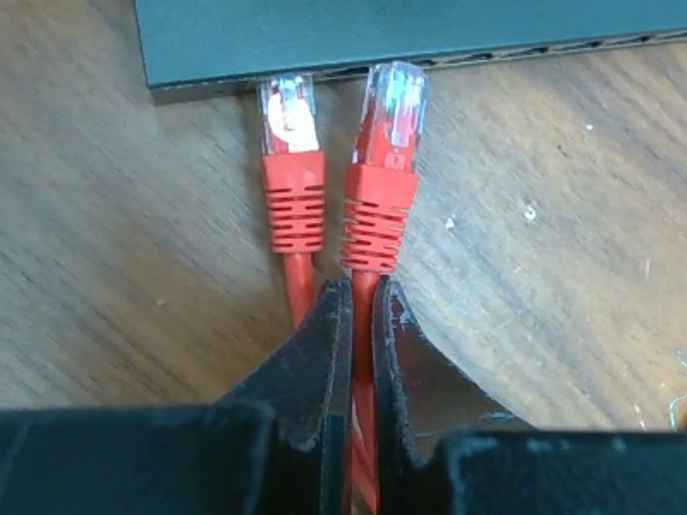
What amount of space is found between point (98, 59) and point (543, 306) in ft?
0.407

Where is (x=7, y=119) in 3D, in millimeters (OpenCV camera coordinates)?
(-73, -30, 146)

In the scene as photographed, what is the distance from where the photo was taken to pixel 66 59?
148 mm

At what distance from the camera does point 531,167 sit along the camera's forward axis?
0.173 m

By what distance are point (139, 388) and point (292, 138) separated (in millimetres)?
67

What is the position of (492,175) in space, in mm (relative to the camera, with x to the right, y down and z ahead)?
(38, -21, 171)

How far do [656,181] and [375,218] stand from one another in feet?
0.298

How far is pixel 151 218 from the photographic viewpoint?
15.4 centimetres

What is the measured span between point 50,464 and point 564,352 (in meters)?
0.163

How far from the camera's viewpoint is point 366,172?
13.6 cm

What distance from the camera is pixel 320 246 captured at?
14.9 centimetres

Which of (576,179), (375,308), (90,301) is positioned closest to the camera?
(375,308)

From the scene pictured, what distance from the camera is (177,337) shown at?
15.8cm

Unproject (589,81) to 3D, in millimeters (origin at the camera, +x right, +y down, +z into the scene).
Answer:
(66, -47, 174)

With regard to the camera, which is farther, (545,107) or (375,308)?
(545,107)

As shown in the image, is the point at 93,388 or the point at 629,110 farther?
the point at 629,110

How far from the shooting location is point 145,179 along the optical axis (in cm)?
15.3

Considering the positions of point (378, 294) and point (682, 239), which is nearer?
point (378, 294)

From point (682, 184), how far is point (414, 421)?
141 millimetres

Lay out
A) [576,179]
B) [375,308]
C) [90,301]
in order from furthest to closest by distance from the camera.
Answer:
[576,179] > [90,301] > [375,308]

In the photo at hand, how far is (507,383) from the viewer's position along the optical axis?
176 millimetres

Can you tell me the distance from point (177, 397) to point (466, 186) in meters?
0.086

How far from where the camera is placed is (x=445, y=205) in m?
0.169
